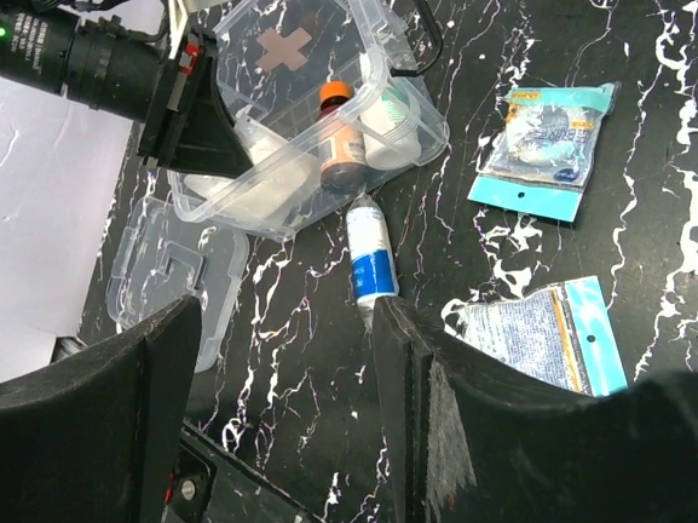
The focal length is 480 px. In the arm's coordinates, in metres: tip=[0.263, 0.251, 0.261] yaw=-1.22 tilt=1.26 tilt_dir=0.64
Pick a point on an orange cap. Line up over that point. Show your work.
Orange cap: at (333, 88)
Where the gripper would land: (516, 342)
Gap right in the image ≈ -0.125 m
Gap up in the image ≈ 0.233 m
Image right, in the arm's axes = (cos(yaw), sin(yaw)) = (cos(-1.22), sin(-1.22)) = (0.344, -0.939)
Image up, in the arm's axes = (-sin(yaw), cos(yaw)) = (0.939, 0.344)
Move = gap right × image right + gap up × image up = -0.125 × (0.344, -0.939) + 0.233 × (0.939, 0.344) = (0.176, 0.198) m
Target = tip + move = (0.263, 0.251) + (0.176, 0.198) = (0.439, 0.449) m
Distance to move = √(0.176² + 0.198²) = 0.265 m
Lined up before moving (within 0.02 m)? 0.265 ≥ 0.02, so no
